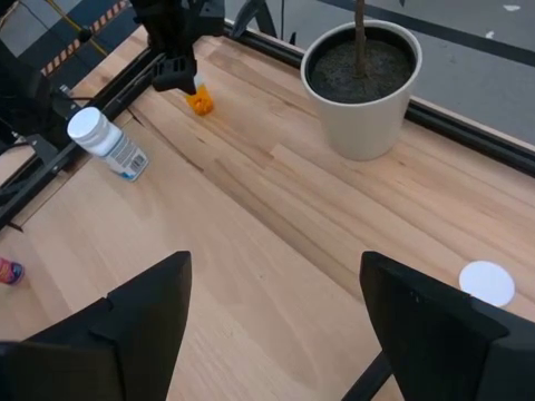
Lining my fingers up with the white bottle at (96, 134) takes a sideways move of 15.9 cm to the left.
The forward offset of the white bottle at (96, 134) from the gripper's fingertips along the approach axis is 26.7 cm.
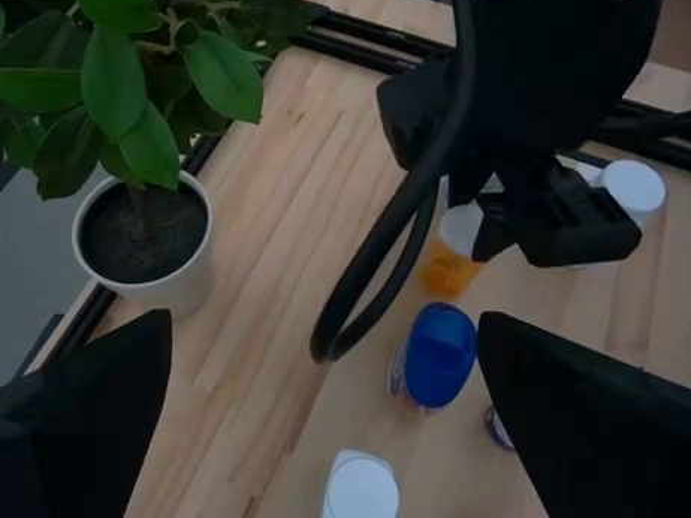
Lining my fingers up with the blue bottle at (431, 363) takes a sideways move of 7.6 cm to the right.
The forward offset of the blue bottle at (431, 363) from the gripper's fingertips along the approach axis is 15.9 cm.
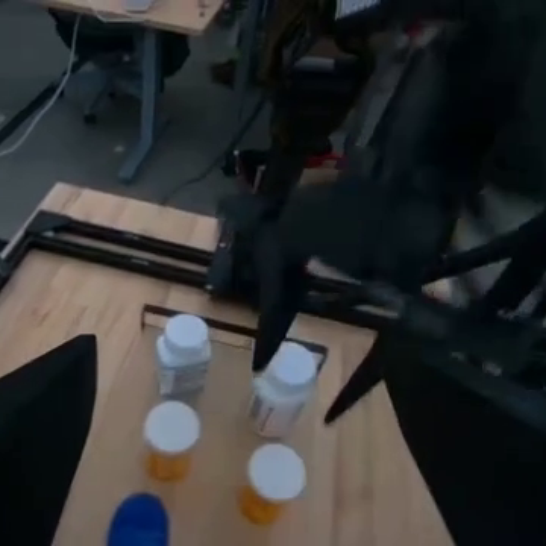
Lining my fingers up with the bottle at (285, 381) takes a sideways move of 5.6 cm to the right.
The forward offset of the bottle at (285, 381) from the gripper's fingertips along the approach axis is 26.4 cm.
